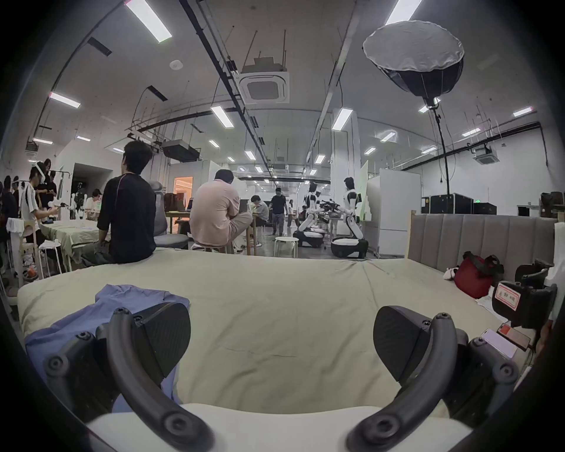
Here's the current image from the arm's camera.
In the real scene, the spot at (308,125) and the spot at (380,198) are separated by 4.73 m, point to point.
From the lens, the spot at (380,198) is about 2.90 m away.
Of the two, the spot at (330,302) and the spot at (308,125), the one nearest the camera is the spot at (330,302).
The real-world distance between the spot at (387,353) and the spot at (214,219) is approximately 1.47 m.
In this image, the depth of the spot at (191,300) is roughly 0.45 m.
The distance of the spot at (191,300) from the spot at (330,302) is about 0.45 m.
